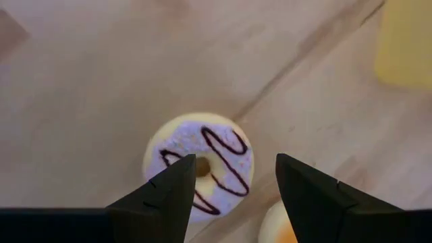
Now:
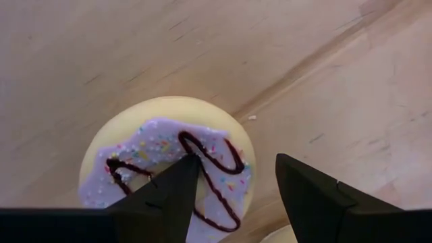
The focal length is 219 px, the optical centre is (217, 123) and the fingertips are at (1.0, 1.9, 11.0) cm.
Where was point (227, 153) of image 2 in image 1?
[236, 140]
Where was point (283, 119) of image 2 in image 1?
[265, 120]
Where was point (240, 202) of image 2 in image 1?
[247, 173]
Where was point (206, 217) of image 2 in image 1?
[226, 188]
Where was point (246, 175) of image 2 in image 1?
[249, 154]
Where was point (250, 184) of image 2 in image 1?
[252, 160]
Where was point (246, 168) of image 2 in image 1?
[248, 149]
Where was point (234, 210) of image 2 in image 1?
[244, 180]
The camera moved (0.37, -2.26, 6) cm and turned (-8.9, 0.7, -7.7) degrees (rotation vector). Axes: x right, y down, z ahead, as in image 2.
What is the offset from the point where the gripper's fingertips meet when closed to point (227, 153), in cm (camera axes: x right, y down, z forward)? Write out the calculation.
Match in image 1: (236, 140)
Lens distortion: small
Corrected for the turn = (236, 140) rotated by (8.9, -0.7, 7.7) degrees = (233, 108)
Disparity in y = 108 − 153 = -45 px
Pixels from centre = 108 − 123 = -15 px
Depth = (focal length × move down − pixels from centre × move ahead) / disparity = (219 × (-2.26) − (-15) × 6) / (-45) = (-494.94 − (-90)) / (-45) = -404.94 / (-45) = 9.0 cm
Right of the camera = (x − centre x) × depth / focal length = (227 − 217) × 9.0 / 219 = 0.4 cm
Down from the camera = (y − centre y) × depth / focal length = (153 − 123) × 9.0 / 219 = 1.2 cm
Offset = (right, down, depth) − fingertips = (0.4, 1.2, 9.0) − (1.0, 1.9, 11.0) = (-0.6, -0.7, -2.0) cm
Would the fingertips close on that exact spot? maybe
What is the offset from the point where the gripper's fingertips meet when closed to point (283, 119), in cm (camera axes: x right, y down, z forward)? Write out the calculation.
Match in image 1: (265, 120)
Lens distortion: small
Corrected for the turn = (265, 120) rotated by (8.9, -0.7, 7.7) degrees = (265, 92)
Disparity in y = 92 − 119 = -27 px
Pixels from centre = 92 − 123 = -31 px
Depth = (focal length × move down − pixels from centre × move ahead) / disparity = (219 × (-2.26) − (-31) × 6) / (-27) = (-494.94 − (-186)) / (-27) = -308.94 / (-27) = 11.4 cm
Right of the camera = (x − centre x) × depth / focal length = (283 − 217) × 11.4 / 219 = 3.4 cm
Down from the camera = (y − centre y) × depth / focal length = (119 − 123) × 11.4 / 219 = -0.2 cm
Offset = (right, down, depth) − fingertips = (3.4, -0.2, 11.4) − (1.0, 1.9, 11.0) = (2.4, -2.1, 0.4) cm
Would the fingertips close on that exact spot? no
